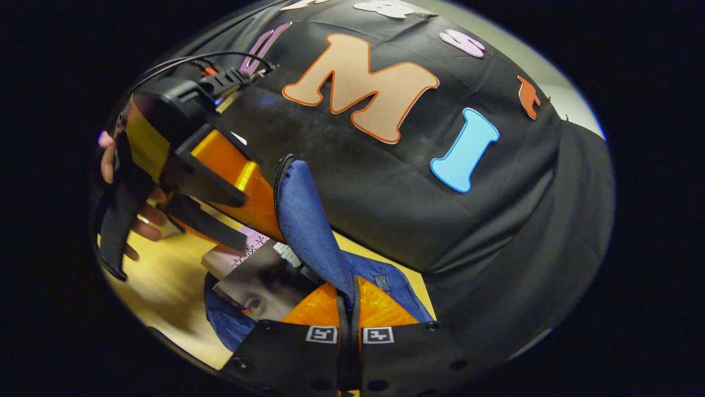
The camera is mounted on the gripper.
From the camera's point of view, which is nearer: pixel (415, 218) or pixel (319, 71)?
Of pixel (415, 218) and pixel (319, 71), the shallower in depth is pixel (319, 71).

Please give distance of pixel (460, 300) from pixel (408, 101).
The distance from pixel (460, 300) to pixel (408, 101) is 0.956 m.

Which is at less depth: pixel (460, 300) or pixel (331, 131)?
When pixel (460, 300) and pixel (331, 131) are compared by distance to the camera, the closer is pixel (331, 131).

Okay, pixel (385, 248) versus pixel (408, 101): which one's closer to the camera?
The nearer to the camera, of pixel (385, 248) and pixel (408, 101), is pixel (408, 101).

